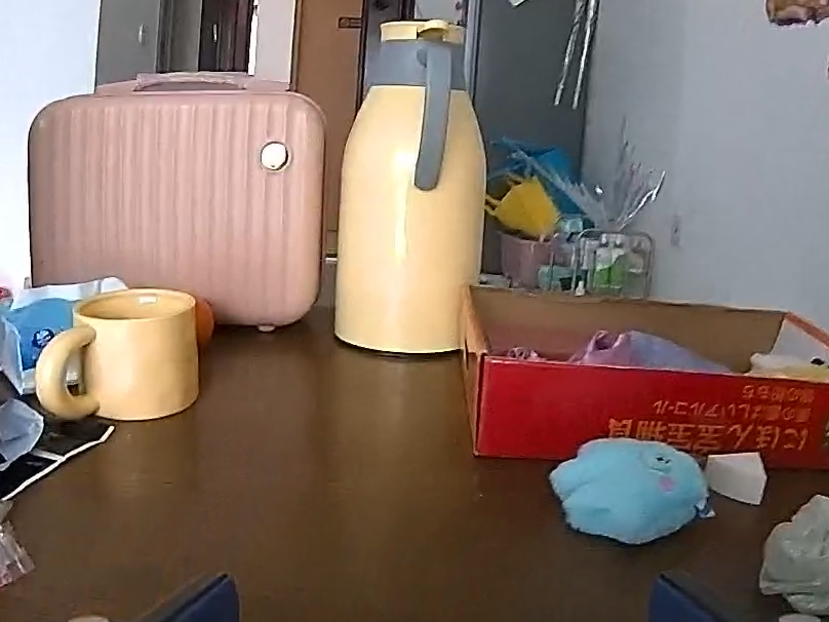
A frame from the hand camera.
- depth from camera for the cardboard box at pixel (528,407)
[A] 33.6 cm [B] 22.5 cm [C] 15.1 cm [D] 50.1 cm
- [D]
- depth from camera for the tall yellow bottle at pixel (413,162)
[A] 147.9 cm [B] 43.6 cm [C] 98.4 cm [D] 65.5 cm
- [D]
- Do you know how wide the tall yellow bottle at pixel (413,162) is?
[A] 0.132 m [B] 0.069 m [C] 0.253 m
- [A]
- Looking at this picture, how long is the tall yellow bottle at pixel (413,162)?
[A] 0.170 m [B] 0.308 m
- [B]
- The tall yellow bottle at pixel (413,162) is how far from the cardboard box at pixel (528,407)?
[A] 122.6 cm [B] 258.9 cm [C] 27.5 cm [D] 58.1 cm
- [C]
